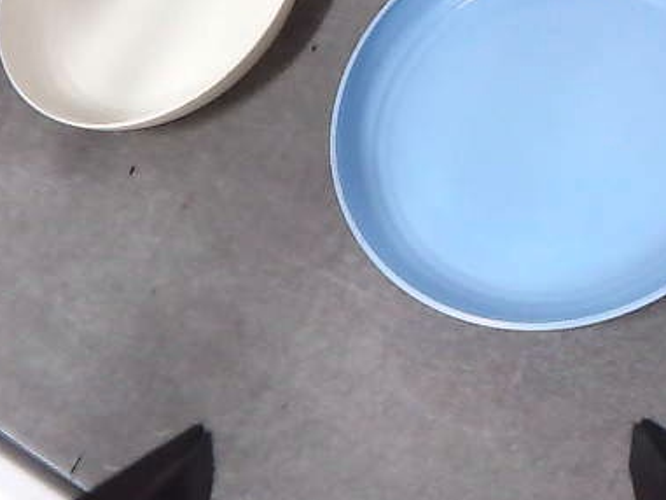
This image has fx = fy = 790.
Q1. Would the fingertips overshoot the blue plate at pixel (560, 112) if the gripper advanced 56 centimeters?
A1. yes

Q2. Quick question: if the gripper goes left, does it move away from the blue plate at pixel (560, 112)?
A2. yes

